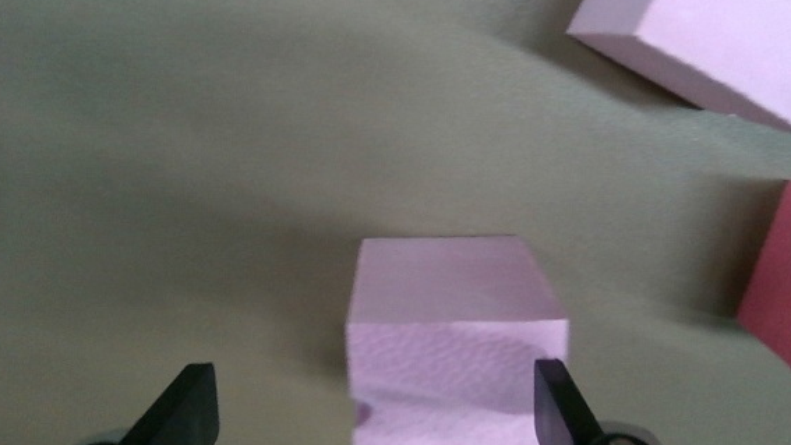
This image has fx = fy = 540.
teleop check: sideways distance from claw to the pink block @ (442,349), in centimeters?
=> right 1.8
